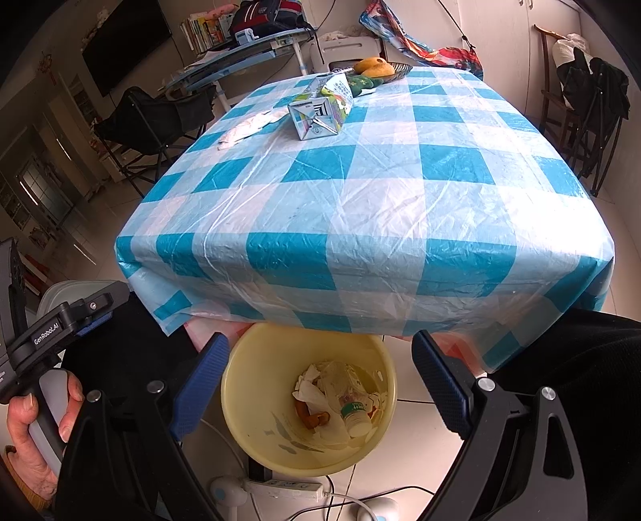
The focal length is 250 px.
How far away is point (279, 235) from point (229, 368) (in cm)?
22.2

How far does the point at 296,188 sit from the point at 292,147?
0.078 meters

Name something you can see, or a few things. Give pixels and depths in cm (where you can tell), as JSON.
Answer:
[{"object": "crumpled white wrapper", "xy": [248, 126], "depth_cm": 27.3}, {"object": "milk carton", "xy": [320, 108], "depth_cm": 19.6}, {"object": "fruit basket", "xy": [378, 67], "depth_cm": 28.4}, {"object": "small bottle", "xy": [355, 414], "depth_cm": 34.9}, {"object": "power strip", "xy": [281, 487]}, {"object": "dark chair", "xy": [588, 104]}]

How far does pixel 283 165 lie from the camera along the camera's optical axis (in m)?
0.204

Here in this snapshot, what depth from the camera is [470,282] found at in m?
0.127

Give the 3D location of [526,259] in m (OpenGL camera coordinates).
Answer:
(0.115, 0.005, -0.102)

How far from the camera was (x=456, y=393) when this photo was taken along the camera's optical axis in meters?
0.065

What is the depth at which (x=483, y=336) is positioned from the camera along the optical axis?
0.203 metres

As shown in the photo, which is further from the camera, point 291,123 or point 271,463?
point 291,123

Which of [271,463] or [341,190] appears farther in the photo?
[271,463]

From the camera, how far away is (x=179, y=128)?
0.846 metres

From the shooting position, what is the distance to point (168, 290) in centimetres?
26.8

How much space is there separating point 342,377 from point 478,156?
394 millimetres

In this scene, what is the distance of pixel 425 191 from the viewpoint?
14.1 cm

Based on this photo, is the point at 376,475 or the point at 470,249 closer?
the point at 470,249

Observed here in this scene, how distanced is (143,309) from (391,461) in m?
0.510

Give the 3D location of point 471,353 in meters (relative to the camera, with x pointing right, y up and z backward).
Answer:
(0.172, -0.097, -0.231)

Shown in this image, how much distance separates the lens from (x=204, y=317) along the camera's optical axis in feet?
1.024
